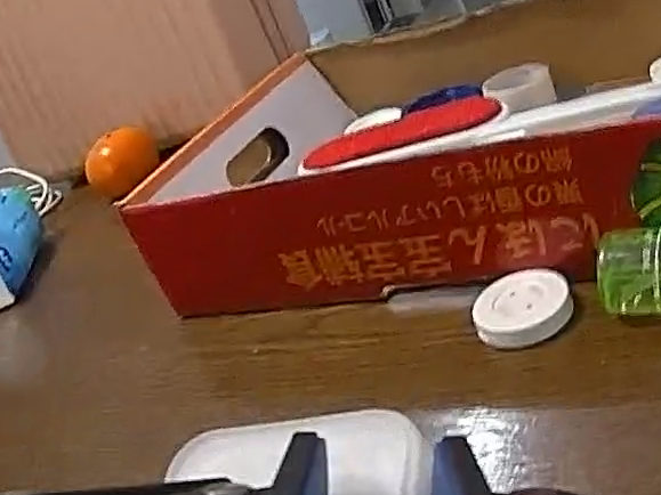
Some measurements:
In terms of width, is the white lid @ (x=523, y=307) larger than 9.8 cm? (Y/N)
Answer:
N
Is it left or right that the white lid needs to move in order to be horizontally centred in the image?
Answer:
left
